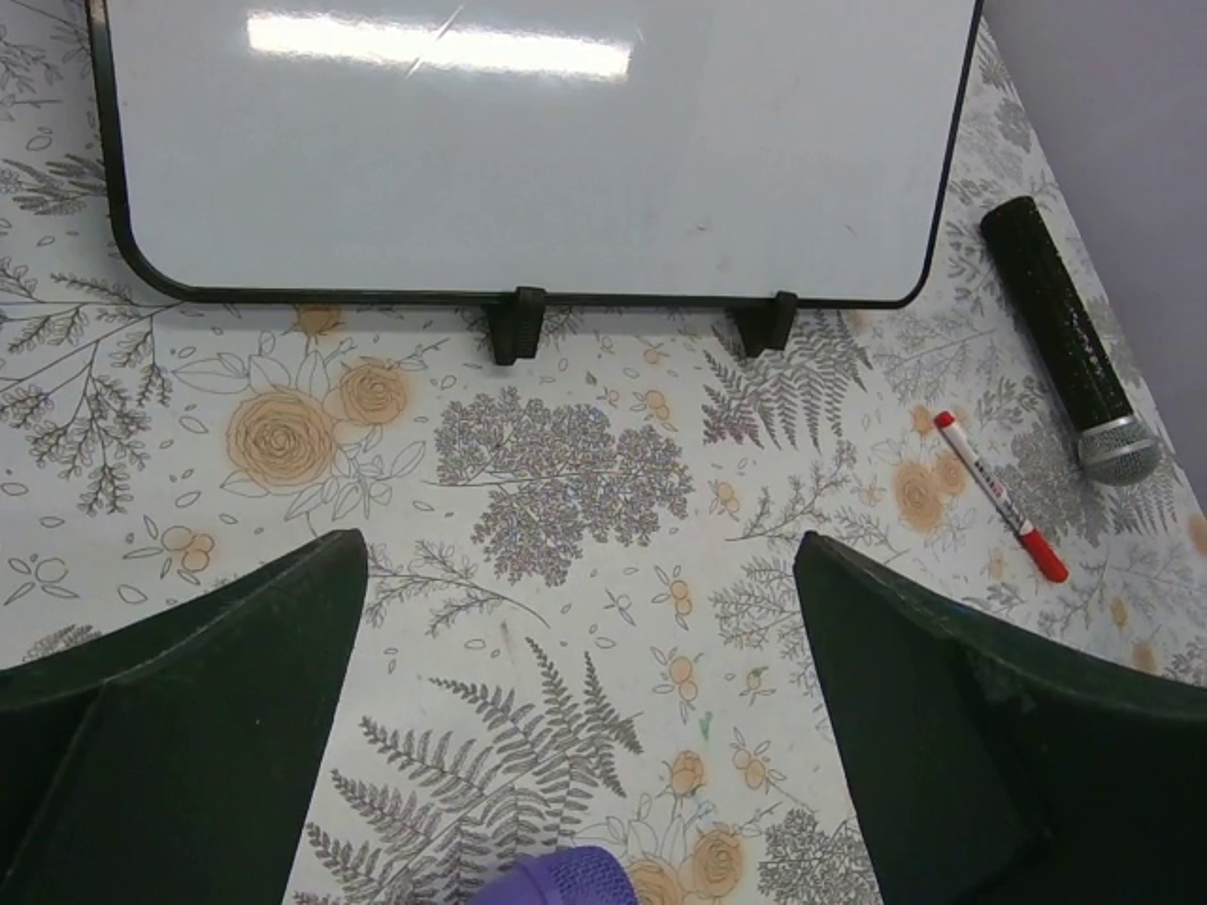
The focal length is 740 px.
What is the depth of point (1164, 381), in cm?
68.2
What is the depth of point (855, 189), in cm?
39.8
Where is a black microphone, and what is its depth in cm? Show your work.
Location: (1117, 444)
Opposite edges: (995, 210), (1134, 482)
Span in pixels = √((1134 − 995)² + (482 − 210)²) = 305 px
Physical span ≈ 22.8 cm
Distance = focal length × physical span / span in pixels = 740 × 22.8 / 305 = 55.3 cm
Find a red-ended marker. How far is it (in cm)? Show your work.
Location: (1032, 542)
Opposite edges: (938, 414), (1062, 581)
Span in pixels = √((1062 − 938)² + (581 − 414)²) = 208 px
Physical span ≈ 14.5 cm
Distance = focal length × physical span / span in pixels = 740 × 14.5 / 208 = 51.6 cm
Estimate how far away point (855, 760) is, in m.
0.12
